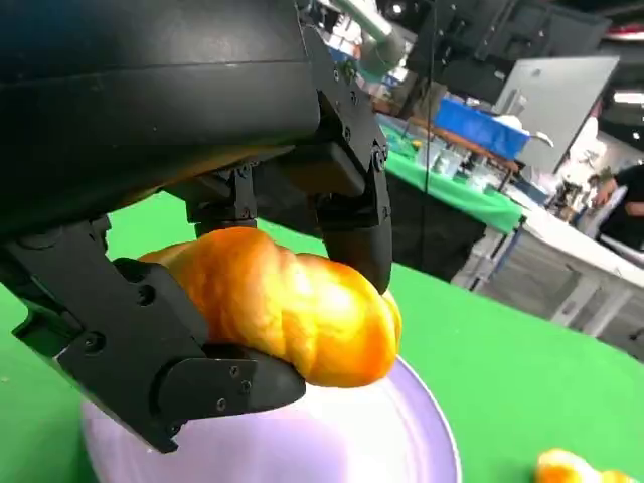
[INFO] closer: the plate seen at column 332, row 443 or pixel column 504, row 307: The plate seen at column 332, row 443
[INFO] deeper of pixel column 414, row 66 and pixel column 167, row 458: Pixel column 414, row 66
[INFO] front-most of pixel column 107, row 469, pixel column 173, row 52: Pixel column 173, row 52
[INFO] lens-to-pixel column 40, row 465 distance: 155 mm
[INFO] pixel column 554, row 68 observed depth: 1320 mm
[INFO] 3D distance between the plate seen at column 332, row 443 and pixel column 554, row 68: 1511 mm
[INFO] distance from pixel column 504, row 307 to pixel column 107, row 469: 532 mm
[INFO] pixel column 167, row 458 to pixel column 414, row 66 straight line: 2535 mm
